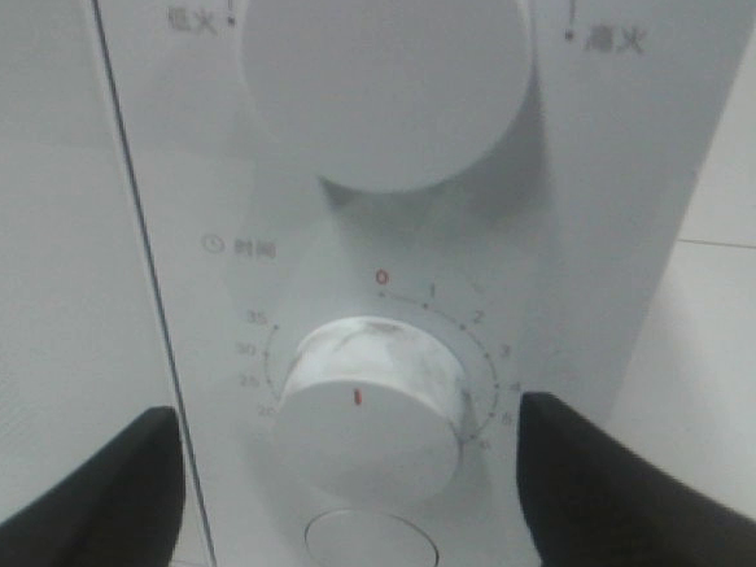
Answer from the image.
- If a portrait-mode effect kept the foreground crisp and blurred the background, which of the round button at [374, 552] or the knob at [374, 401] would end up sharper?
- The knob
- Zoomed in at the bottom of this image and scrolling up, which of the round button at [374, 552] or the knob comes into view first?
- The round button
